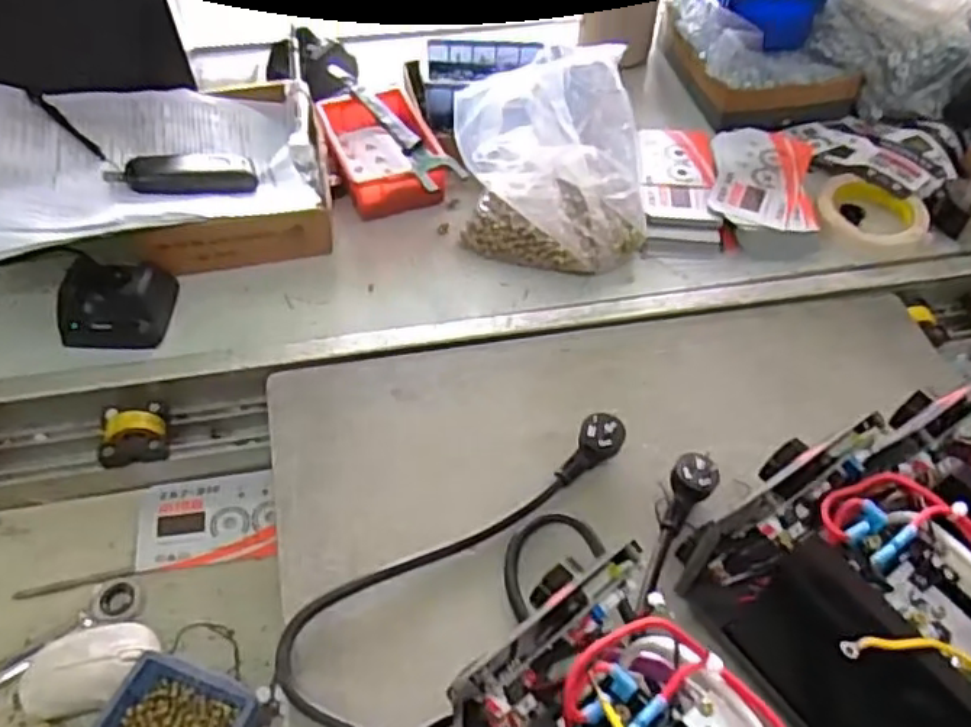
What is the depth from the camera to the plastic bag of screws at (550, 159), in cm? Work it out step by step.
Edges: (549, 46), (549, 270)
Real size across the view: about 21.0 cm
Size in the image = 270 - 46 = 224 px
Focal length: about 830 px
Distance from the camera = focal length * real size / size in the image = 830 * 21.0 / 224 = 77.8 cm
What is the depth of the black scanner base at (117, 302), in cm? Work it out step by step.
Edges: (57, 301), (177, 301)
Real size across the view: about 10.4 cm
Size in the image = 177 - 57 = 120 px
Distance from the camera = focal length * real size / size in the image = 830 * 10.4 / 120 = 71.9 cm
